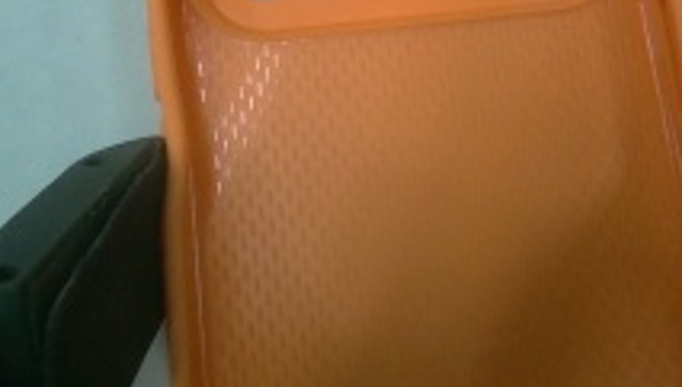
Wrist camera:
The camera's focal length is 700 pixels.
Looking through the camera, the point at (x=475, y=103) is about 0.093 m away.
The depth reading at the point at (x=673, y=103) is 0.089 m.
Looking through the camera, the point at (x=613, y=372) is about 0.088 m away.
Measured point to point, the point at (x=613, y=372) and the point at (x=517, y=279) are 0.017 m apart.
